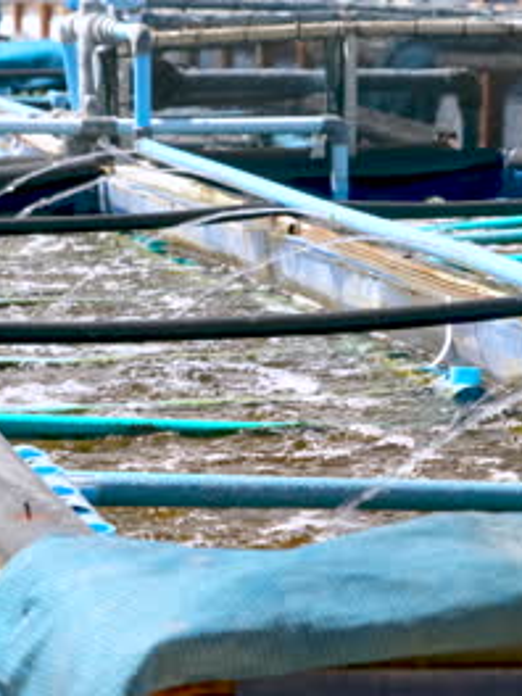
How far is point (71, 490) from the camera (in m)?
4.254
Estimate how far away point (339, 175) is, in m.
9.219
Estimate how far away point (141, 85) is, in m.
9.133
